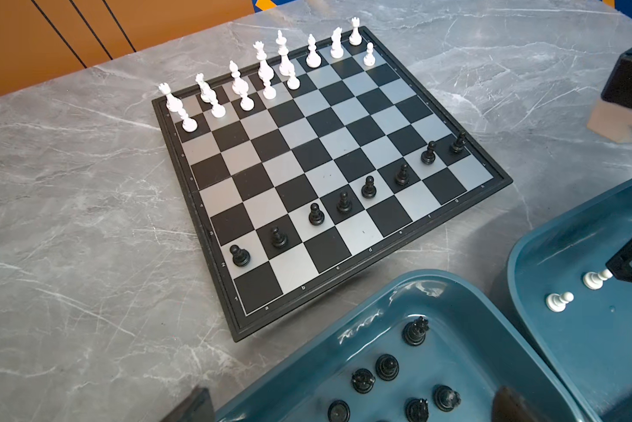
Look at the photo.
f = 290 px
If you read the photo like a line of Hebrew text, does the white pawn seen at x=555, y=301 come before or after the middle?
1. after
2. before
2. before
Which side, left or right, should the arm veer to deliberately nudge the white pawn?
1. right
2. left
1. right
